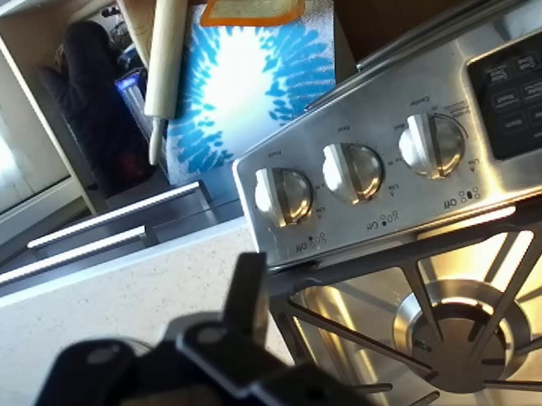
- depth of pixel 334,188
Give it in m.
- 0.522 m
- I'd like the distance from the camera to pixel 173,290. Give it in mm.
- 671 mm
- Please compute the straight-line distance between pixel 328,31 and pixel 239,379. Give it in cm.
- 105.9 cm
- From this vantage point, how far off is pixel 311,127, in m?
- 0.544 m
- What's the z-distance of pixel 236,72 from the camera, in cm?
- 121.5 cm
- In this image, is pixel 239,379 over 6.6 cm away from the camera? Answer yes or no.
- Yes
